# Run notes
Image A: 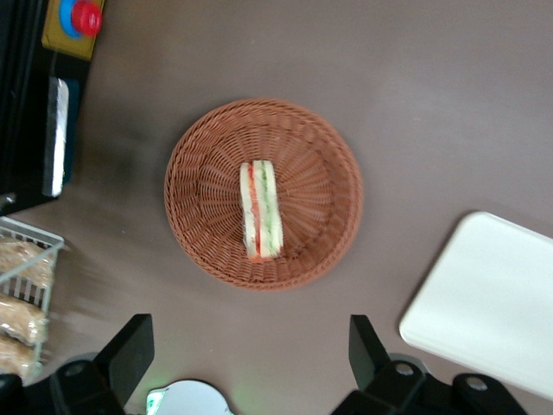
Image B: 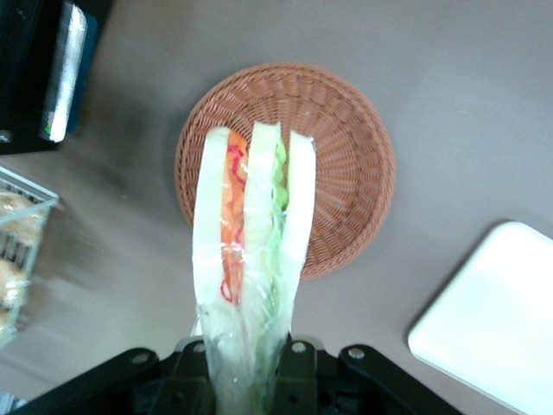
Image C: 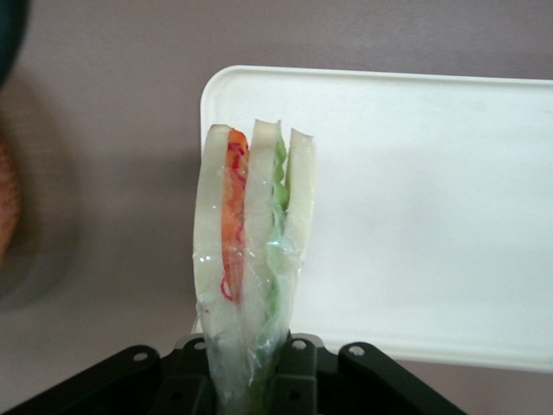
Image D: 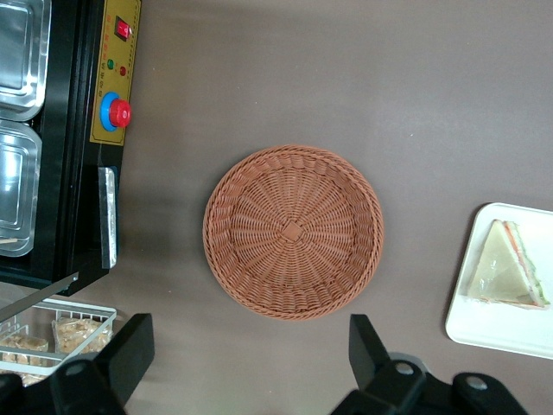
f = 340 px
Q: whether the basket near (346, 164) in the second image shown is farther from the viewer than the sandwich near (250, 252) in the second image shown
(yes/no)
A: Yes
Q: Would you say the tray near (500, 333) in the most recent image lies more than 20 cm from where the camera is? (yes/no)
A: Yes
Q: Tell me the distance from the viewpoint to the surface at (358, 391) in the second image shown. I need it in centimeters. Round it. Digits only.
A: 10
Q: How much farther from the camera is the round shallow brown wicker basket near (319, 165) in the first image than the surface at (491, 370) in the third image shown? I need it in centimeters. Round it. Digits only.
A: 16
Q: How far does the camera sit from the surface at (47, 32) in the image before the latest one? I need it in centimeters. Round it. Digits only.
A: 28
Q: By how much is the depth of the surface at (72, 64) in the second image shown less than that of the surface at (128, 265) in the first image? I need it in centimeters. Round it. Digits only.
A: 23
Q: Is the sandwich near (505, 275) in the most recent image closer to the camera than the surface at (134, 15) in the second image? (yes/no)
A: No
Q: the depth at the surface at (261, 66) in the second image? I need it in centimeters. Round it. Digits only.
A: 42
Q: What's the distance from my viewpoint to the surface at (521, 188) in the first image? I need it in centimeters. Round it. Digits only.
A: 52
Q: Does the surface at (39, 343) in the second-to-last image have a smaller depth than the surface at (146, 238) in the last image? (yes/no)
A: Yes
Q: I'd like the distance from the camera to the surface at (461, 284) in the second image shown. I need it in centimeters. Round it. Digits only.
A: 52
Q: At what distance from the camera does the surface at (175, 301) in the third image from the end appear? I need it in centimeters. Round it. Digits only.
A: 58
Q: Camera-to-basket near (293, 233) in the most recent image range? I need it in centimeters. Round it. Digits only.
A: 59
